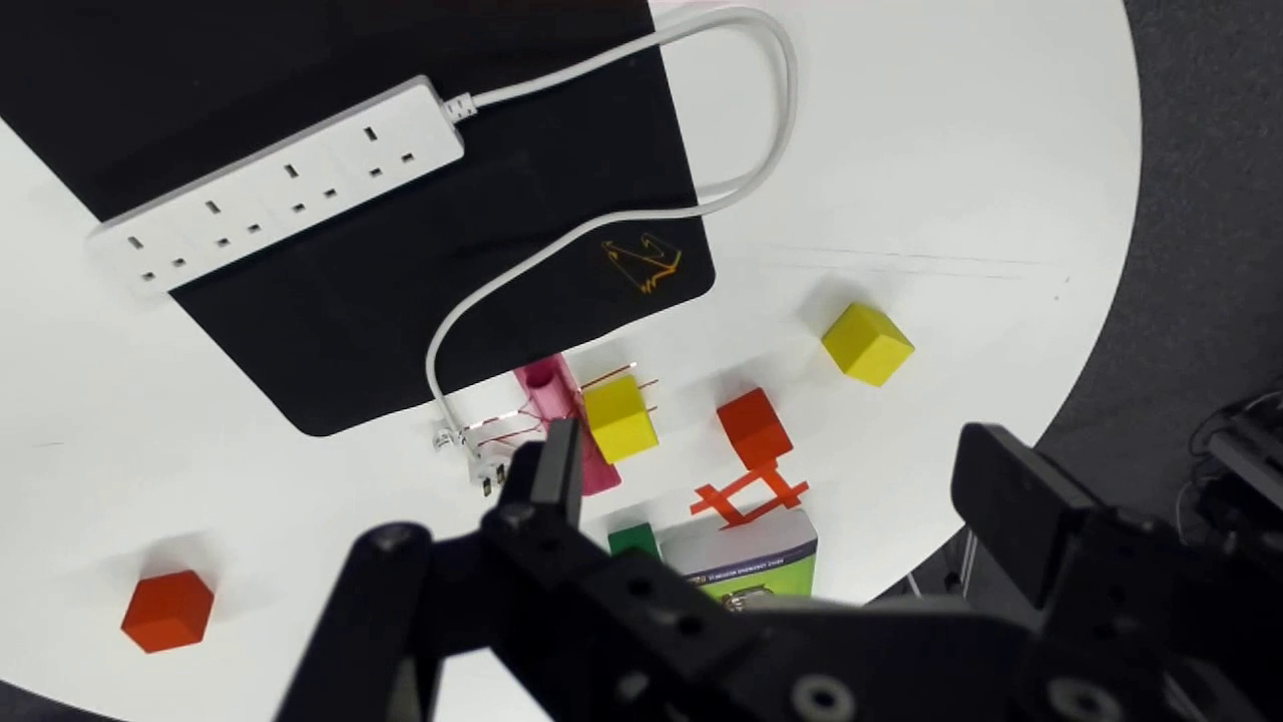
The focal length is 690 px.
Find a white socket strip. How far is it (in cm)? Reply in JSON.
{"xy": [292, 181], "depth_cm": 42.0}
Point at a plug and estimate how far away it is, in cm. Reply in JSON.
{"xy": [486, 467], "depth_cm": 64.5}
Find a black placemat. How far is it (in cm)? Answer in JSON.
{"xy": [352, 340], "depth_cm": 52.8}
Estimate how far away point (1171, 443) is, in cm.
229.7
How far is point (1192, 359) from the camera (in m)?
2.027
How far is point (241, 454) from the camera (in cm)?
57.9
